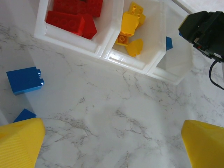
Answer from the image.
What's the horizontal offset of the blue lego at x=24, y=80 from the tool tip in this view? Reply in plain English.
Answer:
With respect to the gripper tips, the lateral displacement of the blue lego at x=24, y=80 is 13.0 cm to the left.
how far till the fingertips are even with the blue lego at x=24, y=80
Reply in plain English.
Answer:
The forward offset of the blue lego at x=24, y=80 from the gripper's fingertips along the gripper's axis is 10.5 cm.
